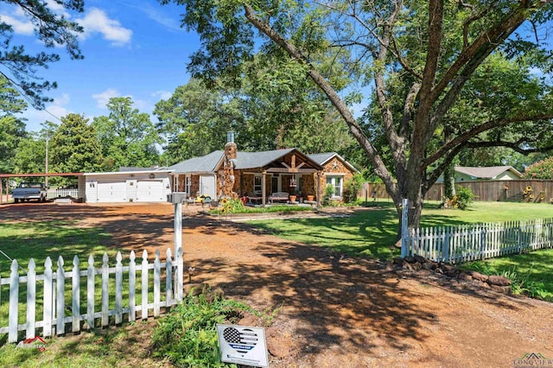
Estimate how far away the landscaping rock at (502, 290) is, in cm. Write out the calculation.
Edges: (490, 286), (511, 287)
True size ≈ 38.5 cm
Size in pixels = √((511 − 490)² + (287 − 286)²) = 21 px
Focal length ≈ 350 px
Distance = focal length × true size ÷ size in pixels = 350 × 38.5 ÷ 21 = 641.7 cm
